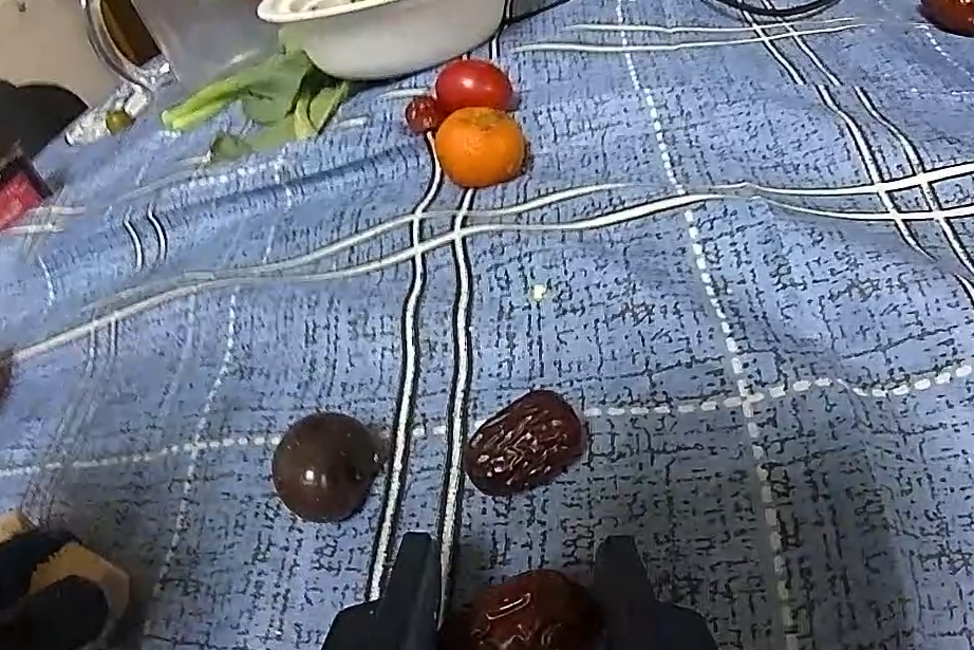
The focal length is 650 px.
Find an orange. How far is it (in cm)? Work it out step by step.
Location: (482, 148)
Edges: (434, 147), (527, 147)
Apparent span = 527 − 434 = 93 px
Actual span ≈ 3.3 cm
Depth = focal length × actual span ÷ apparent span = 650 × 3.3 ÷ 93 = 23.1 cm
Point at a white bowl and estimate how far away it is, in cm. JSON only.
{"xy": [417, 29], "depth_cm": 28.3}
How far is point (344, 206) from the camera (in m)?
0.24
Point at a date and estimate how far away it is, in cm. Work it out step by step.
Location: (535, 439)
Edges: (472, 482), (574, 411)
Apparent span = √((574 − 472)² + (482 − 411)²) = 124 px
Actual span ≈ 2.7 cm
Depth = focal length × actual span ÷ apparent span = 650 × 2.7 ÷ 124 = 14.2 cm
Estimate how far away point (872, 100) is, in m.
0.21
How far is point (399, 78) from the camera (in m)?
0.32
